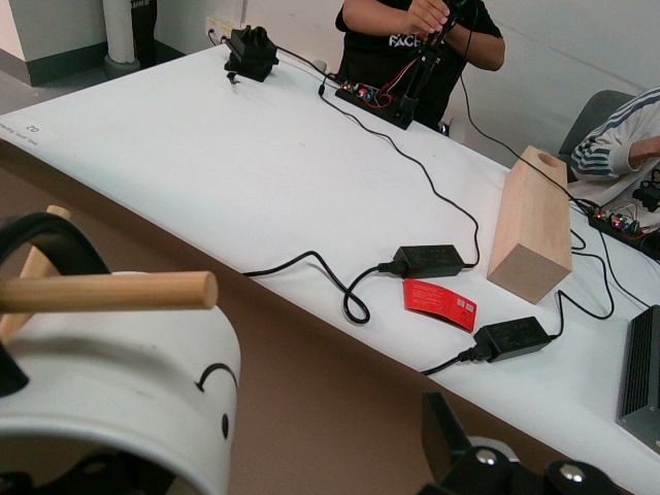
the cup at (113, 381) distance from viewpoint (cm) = 11
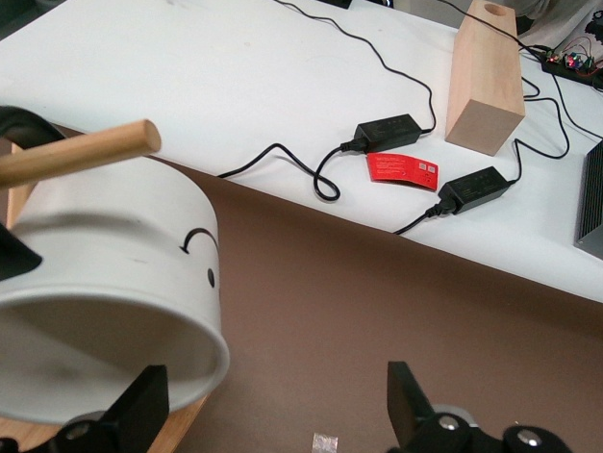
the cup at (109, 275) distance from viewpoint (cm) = 12
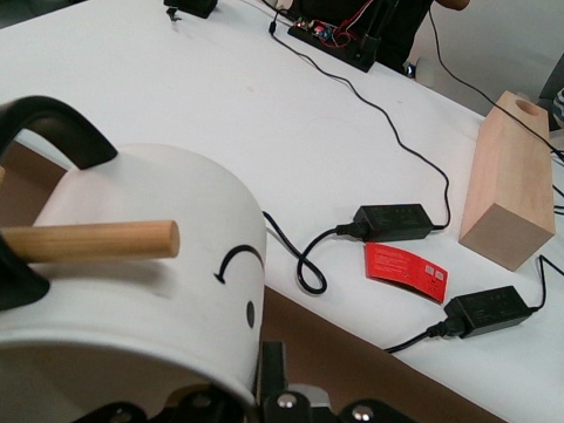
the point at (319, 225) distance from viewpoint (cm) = 61
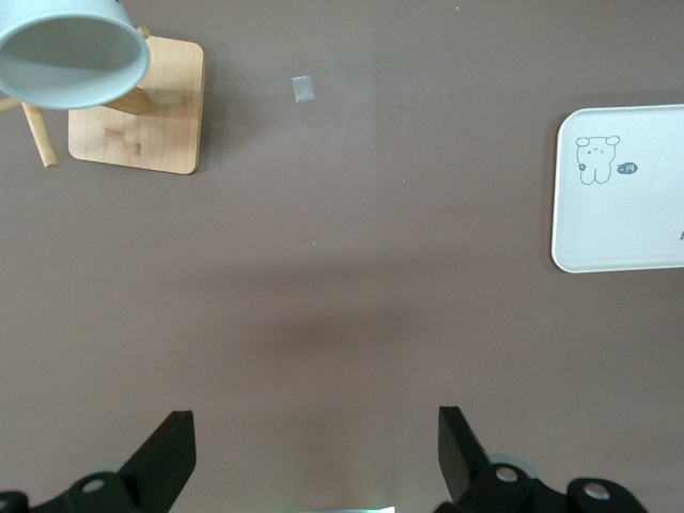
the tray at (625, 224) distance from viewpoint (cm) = 57
